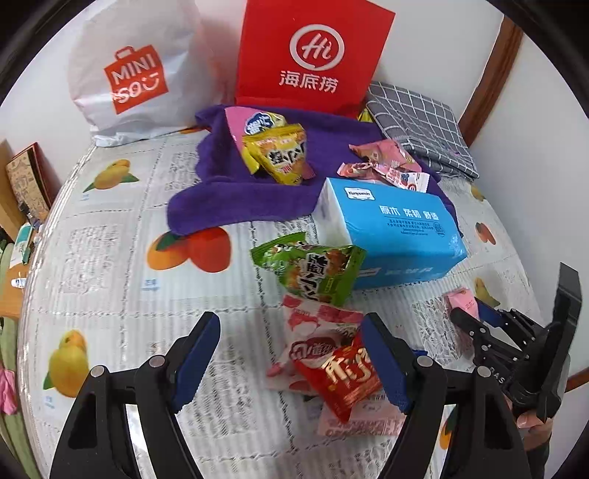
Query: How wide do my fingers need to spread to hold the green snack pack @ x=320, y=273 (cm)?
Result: Just about 3.9 centimeters.
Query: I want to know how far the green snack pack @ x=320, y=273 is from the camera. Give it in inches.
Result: I'd say 6.3 inches.
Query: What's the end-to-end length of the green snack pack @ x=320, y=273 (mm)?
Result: It comes to about 80 millimeters.
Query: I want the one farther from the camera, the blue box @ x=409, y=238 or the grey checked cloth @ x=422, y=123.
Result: the grey checked cloth
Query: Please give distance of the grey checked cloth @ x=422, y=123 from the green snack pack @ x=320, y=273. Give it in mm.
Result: Roughly 487 millimeters.
